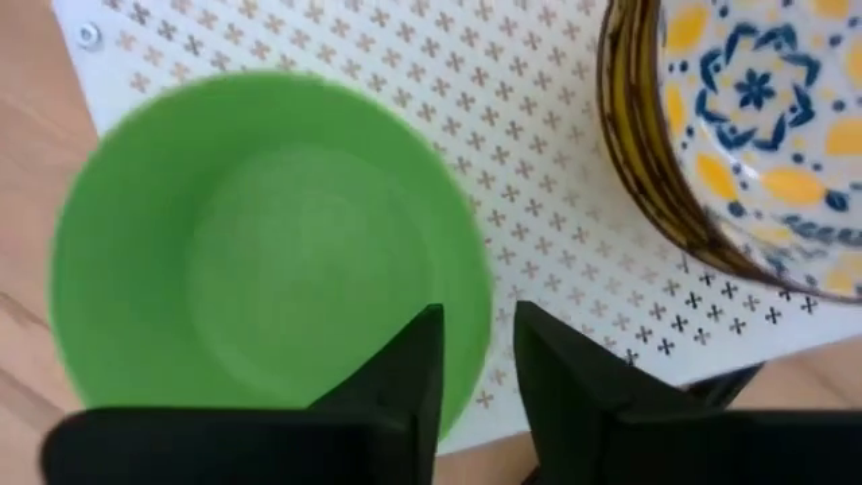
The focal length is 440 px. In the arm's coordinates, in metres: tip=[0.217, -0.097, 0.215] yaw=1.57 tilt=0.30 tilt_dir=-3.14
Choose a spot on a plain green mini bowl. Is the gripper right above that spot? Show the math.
Plain green mini bowl: at (257, 249)
Where the gripper would land: (460, 283)
Offset right in the picture: about -0.068 m
Offset up in the picture: about 0.014 m
Picture right, in the arm's axes = (cos(yaw), sin(yaw)) = (cos(1.57), sin(1.57)) = (0.001, 1.000)
Picture up, in the arm's axes = (-sin(yaw), cos(yaw)) = (-1.000, 0.001)
Move = offset right * picture right + offset up * picture up = -0.068 * (0.001, 1.000) + 0.014 * (-1.000, 0.001) = (-0.014, -0.068) m
New position = tip + move = (0.217, -0.097) + (-0.014, -0.068) = (0.203, -0.165) m
Length of the move = sqrt((-0.014)^2 + (-0.068)^2) = 0.069 m
Lined up (within 0.02 m)? 0.069 >= 0.02, so no
